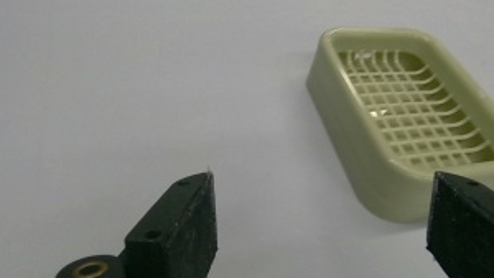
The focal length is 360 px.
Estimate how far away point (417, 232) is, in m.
0.174
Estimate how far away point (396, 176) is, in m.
0.160
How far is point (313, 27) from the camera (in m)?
0.281
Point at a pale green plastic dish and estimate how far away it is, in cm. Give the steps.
Pixel: (414, 122)
Edge pixels: (334, 147), (475, 83)
Apparent size = √((475 − 334)² + (147 − 83)²) = 155 px
Physical size ≈ 9.2 cm
Depth = focal length × physical size / apparent size = 360 × 9.2 / 155 = 21.4 cm
